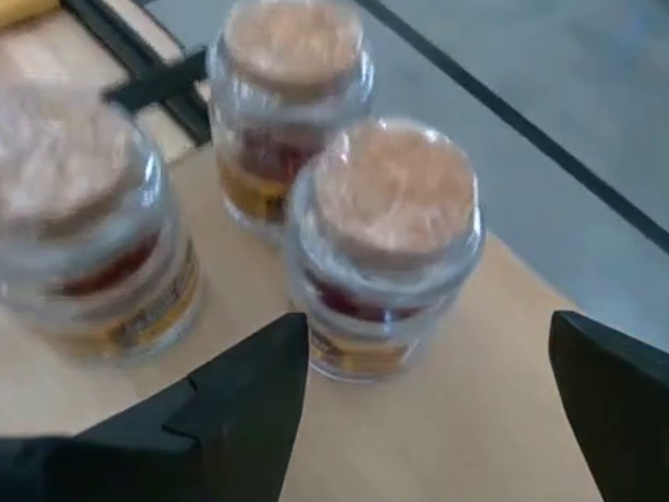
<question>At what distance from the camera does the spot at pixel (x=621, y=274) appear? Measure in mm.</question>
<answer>Around 1268 mm.</answer>
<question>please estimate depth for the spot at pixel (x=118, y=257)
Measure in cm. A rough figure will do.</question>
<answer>Around 10 cm.</answer>
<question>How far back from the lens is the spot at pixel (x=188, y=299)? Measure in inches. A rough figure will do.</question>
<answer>Around 5 in.</answer>
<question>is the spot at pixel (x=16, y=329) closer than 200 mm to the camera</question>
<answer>Yes.</answer>
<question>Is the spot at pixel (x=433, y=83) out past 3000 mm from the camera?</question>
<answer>No.</answer>
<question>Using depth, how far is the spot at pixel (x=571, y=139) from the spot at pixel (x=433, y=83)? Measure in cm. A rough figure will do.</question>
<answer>Around 46 cm.</answer>
